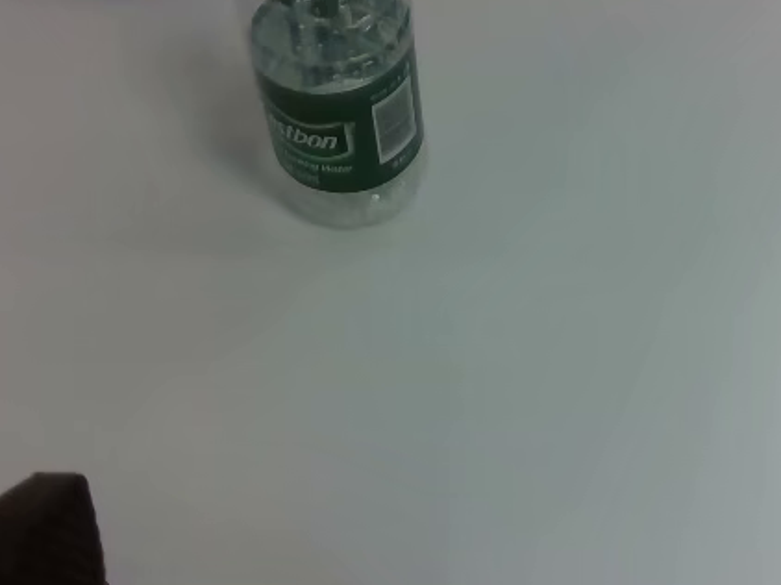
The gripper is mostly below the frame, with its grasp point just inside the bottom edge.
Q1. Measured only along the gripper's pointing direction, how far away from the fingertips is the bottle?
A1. 28.0 centimetres

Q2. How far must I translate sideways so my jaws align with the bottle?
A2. 7.4 centimetres to the left

